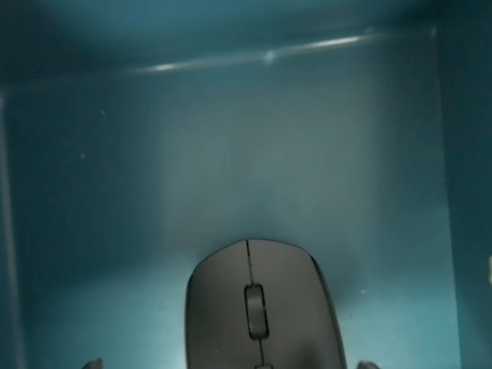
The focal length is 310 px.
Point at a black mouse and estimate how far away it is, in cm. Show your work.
Pixel: (266, 361)
Edges: (187, 368), (344, 356)
Span in the image = √((344 − 187)² + (368 − 356)²) = 157 px
True span ≈ 5.6 cm
Depth = focal length × true span ÷ span in the image = 310 × 5.6 ÷ 157 = 11.1 cm
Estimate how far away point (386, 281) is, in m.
0.14
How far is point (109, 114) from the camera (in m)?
0.15
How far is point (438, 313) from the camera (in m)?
0.14
